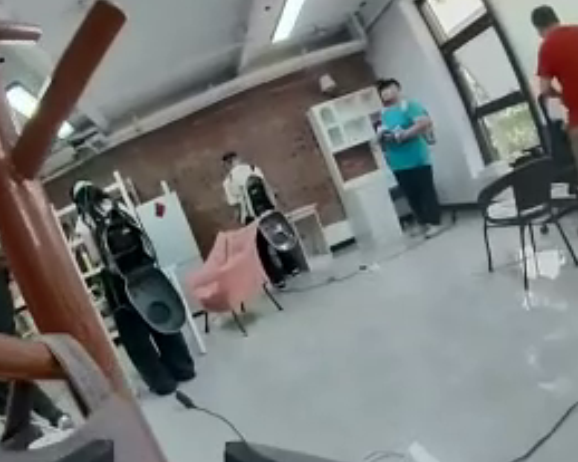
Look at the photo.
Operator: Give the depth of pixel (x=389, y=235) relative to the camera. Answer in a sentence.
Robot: Pixel (x=389, y=235) sits 429.7 centimeters from the camera.
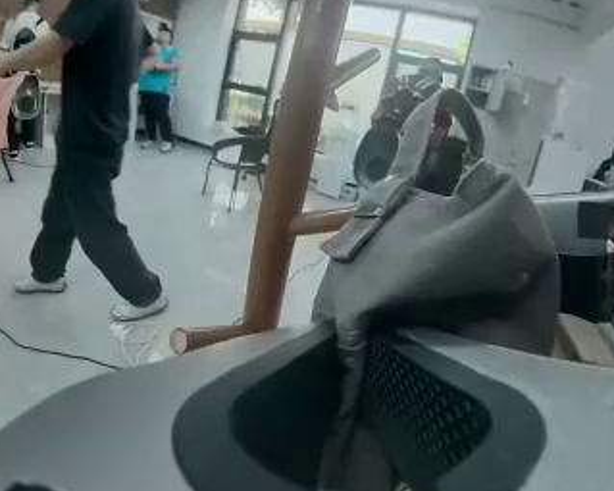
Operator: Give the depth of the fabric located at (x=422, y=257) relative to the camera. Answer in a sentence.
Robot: The fabric located at (x=422, y=257) sits 9.6 centimeters from the camera.
